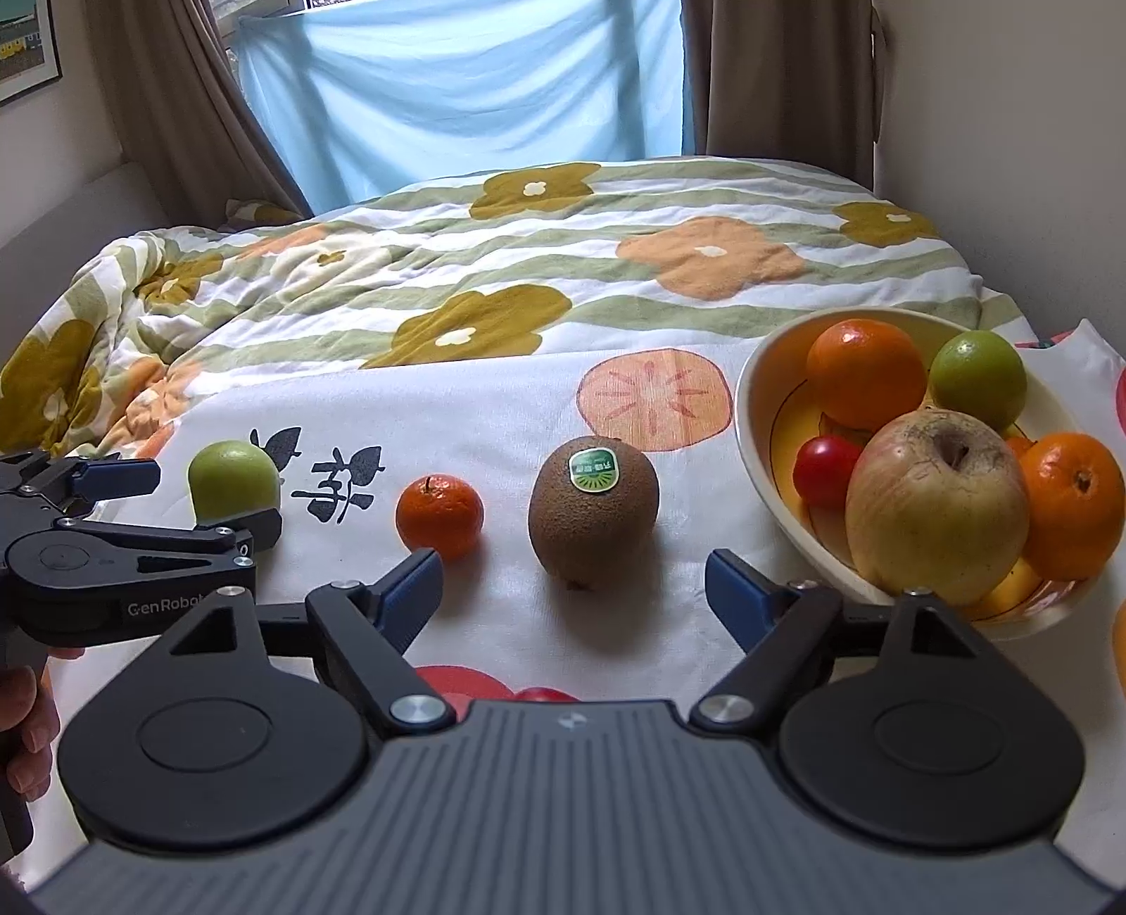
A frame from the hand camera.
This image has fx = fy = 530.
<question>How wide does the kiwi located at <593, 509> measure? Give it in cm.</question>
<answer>4.7 cm</answer>
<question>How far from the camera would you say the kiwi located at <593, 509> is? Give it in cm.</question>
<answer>18.5 cm</answer>
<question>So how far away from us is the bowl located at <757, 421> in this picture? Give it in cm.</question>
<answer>21.9 cm</answer>
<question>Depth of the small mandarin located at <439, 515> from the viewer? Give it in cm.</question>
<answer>20.3 cm</answer>
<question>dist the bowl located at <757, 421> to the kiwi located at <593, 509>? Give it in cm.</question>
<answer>8.7 cm</answer>
